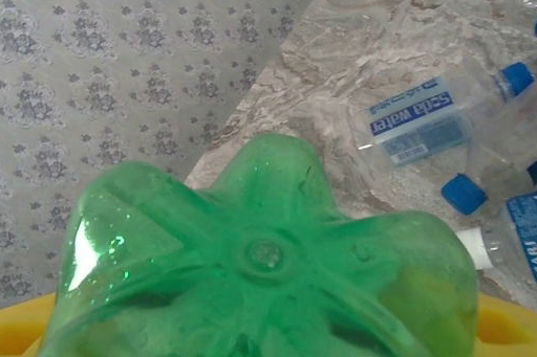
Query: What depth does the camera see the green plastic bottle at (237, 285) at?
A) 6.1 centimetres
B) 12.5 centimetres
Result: A
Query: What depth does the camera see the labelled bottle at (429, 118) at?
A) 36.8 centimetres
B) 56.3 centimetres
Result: A
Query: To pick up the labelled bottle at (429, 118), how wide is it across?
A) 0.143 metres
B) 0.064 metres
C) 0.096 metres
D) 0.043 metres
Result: B
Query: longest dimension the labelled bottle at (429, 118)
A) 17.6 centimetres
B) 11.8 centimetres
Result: A
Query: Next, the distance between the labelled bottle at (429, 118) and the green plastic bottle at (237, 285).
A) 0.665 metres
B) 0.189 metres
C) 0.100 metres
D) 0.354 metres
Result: D
